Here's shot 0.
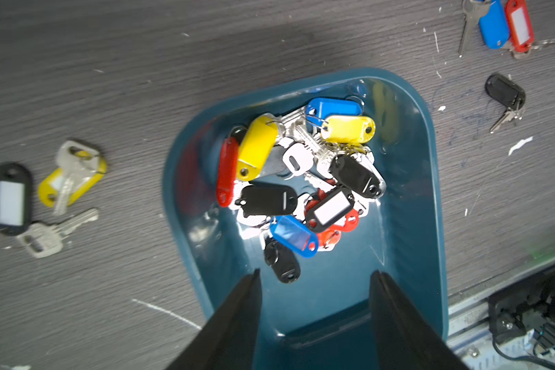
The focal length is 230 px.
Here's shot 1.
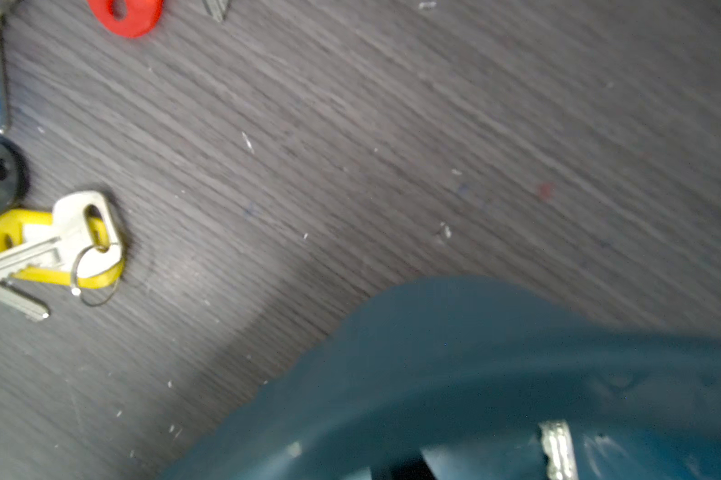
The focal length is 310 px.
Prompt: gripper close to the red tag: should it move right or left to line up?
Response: left

